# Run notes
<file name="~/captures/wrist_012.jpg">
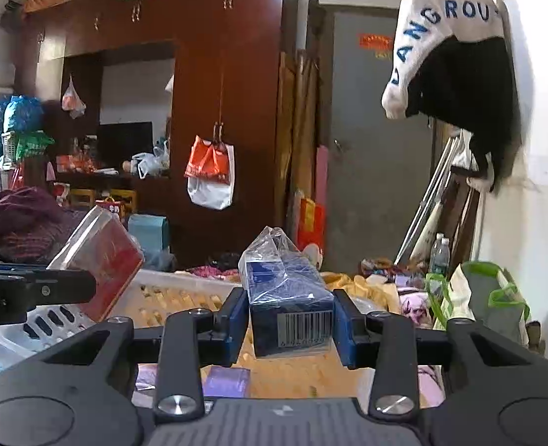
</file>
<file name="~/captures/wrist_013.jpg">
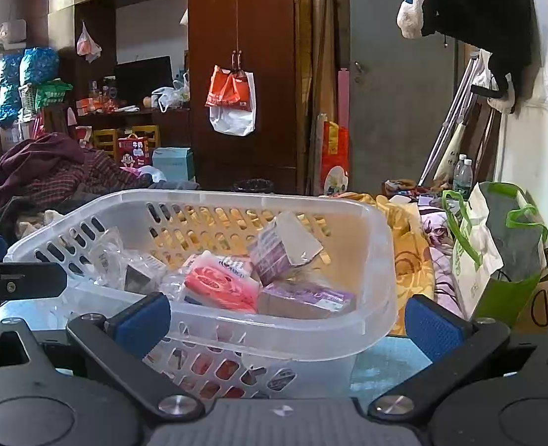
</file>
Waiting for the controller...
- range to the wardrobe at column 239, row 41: 2.2 meters.
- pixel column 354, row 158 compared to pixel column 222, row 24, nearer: Pixel column 222, row 24.
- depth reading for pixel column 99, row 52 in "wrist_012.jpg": 2.6 meters.
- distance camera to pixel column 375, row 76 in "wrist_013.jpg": 2.4 meters.
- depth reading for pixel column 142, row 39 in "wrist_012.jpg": 2.4 meters.
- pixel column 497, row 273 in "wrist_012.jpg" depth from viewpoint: 0.8 meters.
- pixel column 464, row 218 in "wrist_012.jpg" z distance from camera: 1.4 meters.
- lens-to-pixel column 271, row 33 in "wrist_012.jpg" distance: 2.2 meters.
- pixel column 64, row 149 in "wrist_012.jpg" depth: 2.9 meters.
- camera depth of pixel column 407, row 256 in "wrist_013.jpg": 0.9 meters.
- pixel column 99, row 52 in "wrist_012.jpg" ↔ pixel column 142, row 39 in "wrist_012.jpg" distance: 0.5 meters.
